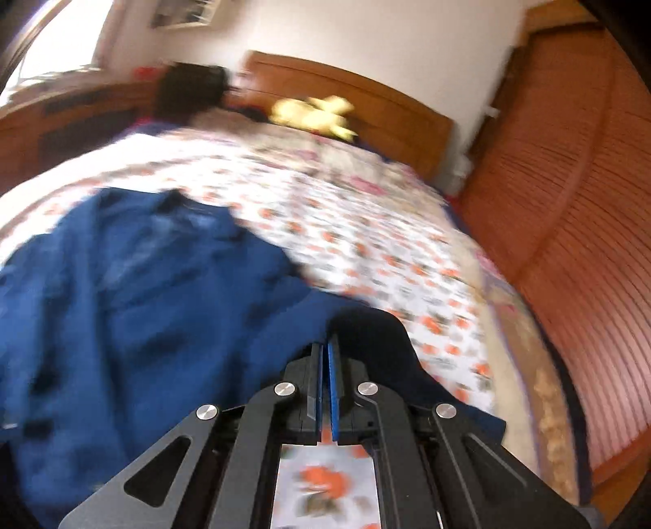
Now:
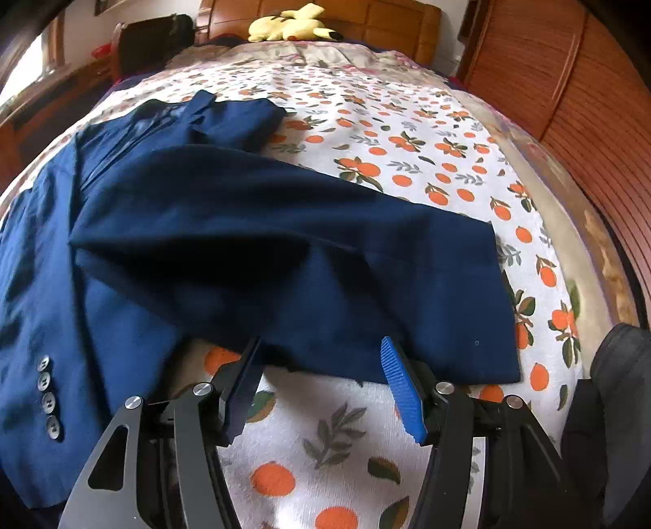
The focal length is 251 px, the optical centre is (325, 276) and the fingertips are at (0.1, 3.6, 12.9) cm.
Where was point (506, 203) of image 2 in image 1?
[467, 386]
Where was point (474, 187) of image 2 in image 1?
[444, 372]
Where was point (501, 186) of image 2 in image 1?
[467, 369]
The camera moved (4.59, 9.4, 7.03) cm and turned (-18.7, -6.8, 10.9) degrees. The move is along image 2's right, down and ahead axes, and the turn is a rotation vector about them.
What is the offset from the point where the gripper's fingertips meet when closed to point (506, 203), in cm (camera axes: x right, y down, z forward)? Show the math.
Match in image 1: (467, 386)
Lens distortion: too large to triangulate
Depth by eye ~ 21.0 cm
Right of the camera ~ 19.5 cm
Down from the camera ~ -7.9 cm
From the fingertips = (right, down, depth) - fingertips = (19.5, -7.9, 21.0) - (0.1, 3.6, 12.9) = (19.4, -11.5, 8.1) cm
Between the fingers? no
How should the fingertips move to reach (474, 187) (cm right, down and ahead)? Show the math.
Match in image 1: (444, 372)
Lens distortion: too large to triangulate
Depth by eye ~ 22.8 cm
Right of the camera ~ 16.4 cm
Down from the camera ~ -9.9 cm
From the fingertips = (right, down, depth) - fingertips = (16.4, -9.9, 22.8) - (0.1, 3.6, 12.9) = (16.3, -13.5, 9.9) cm
Between the fingers? no
